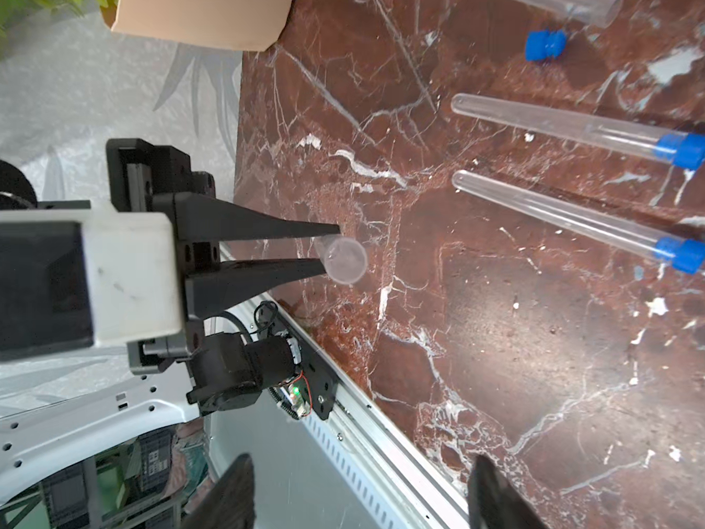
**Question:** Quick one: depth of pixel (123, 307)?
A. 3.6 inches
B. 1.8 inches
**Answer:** A.

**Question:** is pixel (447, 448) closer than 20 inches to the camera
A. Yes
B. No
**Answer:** A.

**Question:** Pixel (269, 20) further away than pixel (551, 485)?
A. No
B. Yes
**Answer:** B.

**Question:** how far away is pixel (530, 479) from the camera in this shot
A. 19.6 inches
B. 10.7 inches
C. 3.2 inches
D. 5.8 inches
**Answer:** B.

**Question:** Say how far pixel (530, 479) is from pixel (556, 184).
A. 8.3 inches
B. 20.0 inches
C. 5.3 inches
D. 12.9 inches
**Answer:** A.

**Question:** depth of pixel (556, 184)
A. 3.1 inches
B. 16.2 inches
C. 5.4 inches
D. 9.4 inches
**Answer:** D.

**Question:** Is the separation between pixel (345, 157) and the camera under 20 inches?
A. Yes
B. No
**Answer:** A.

